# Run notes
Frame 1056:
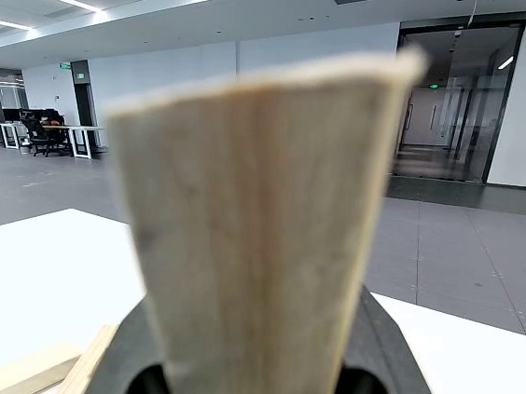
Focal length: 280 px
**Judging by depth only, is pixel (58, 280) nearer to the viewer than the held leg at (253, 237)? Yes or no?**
No

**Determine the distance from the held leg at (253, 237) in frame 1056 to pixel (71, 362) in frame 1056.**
321mm or so.

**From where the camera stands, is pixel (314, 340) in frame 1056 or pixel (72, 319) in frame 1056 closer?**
Pixel (314, 340) in frame 1056.

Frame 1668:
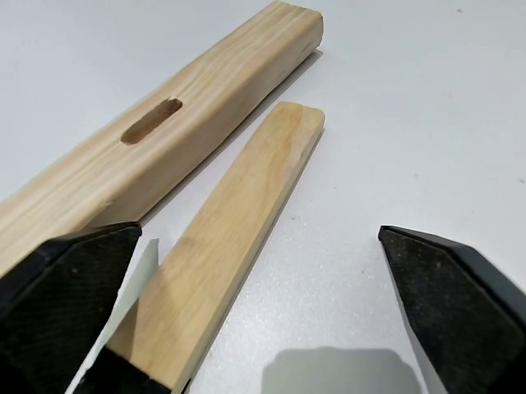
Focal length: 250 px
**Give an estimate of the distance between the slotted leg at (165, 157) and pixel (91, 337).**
They're about 70mm apart.

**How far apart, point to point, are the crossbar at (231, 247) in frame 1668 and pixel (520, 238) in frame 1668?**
The distance is about 121mm.

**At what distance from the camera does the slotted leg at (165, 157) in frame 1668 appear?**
Approximately 108mm.

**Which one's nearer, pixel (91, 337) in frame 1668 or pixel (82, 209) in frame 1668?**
Pixel (91, 337) in frame 1668 is the nearer one.

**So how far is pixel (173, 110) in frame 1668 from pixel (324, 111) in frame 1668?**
Just about 82mm.

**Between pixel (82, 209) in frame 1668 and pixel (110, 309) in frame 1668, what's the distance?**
Approximately 40mm.

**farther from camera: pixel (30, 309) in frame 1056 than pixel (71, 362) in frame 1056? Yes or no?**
Yes

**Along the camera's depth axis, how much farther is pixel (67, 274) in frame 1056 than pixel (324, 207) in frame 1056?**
Around 373mm, I think.

